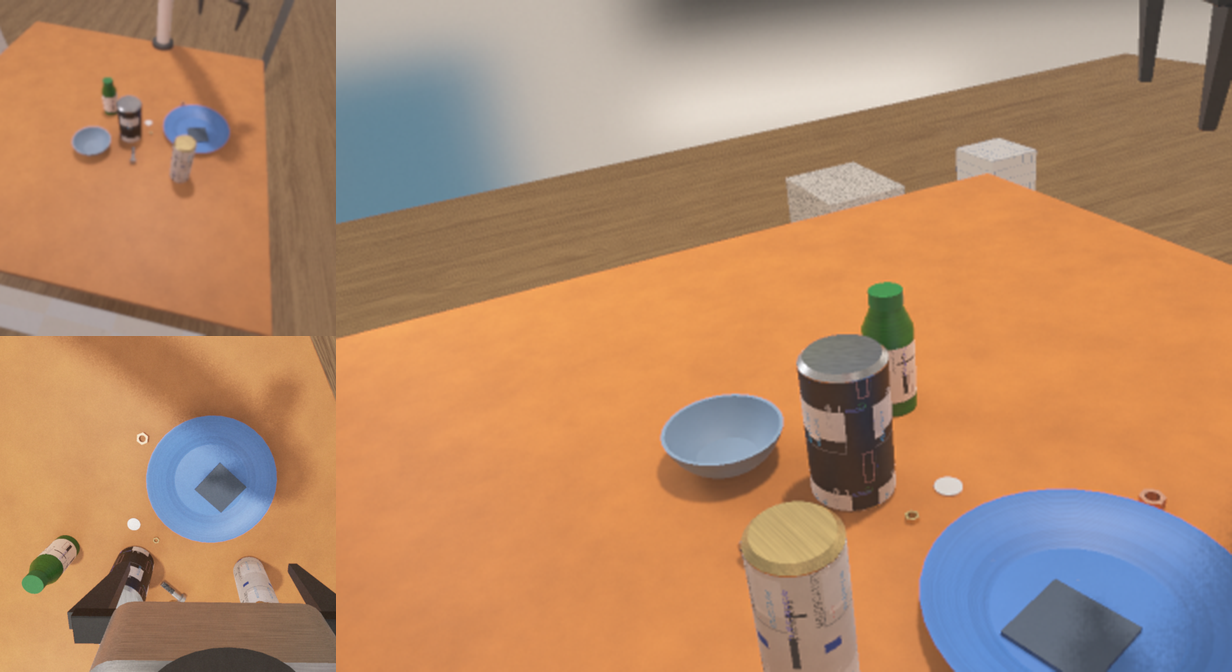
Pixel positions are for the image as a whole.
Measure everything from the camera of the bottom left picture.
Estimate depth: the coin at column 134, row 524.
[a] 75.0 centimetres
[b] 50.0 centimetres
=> [b]
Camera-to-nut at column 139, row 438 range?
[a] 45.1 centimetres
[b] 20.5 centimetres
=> [a]
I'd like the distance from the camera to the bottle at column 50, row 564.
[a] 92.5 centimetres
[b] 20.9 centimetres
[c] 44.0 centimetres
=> [c]
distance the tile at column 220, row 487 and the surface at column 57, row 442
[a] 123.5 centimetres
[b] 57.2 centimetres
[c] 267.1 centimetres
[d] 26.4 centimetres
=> [d]
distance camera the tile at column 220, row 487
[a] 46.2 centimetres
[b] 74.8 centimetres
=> [a]
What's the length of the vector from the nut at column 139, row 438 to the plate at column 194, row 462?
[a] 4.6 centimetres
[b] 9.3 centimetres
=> [b]
